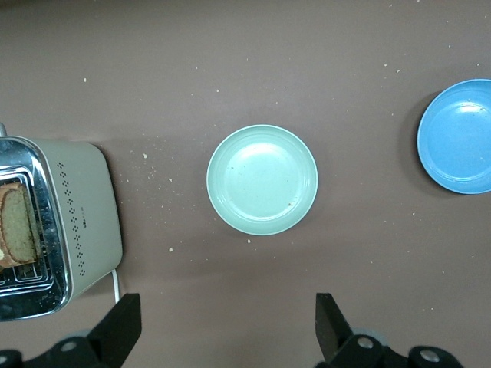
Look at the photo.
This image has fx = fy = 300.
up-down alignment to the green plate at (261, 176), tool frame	4.8 centimeters up.
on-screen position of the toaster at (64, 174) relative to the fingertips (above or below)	Above.
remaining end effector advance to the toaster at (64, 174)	25.6 centimeters.
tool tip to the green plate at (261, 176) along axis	38.4 centimeters.
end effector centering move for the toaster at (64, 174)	24.8 centimeters left; 5.8 centimeters up.
